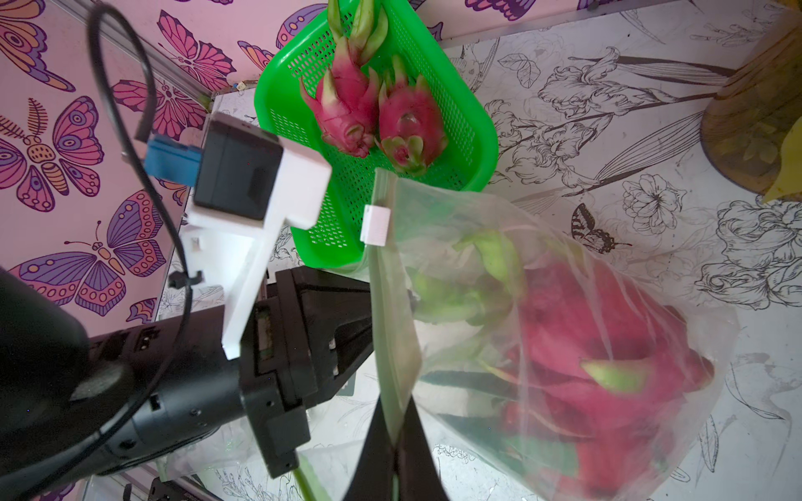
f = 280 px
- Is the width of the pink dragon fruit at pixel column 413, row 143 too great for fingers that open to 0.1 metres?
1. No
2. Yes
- 1. No
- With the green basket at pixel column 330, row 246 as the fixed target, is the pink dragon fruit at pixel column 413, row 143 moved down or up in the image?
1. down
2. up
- 1. down
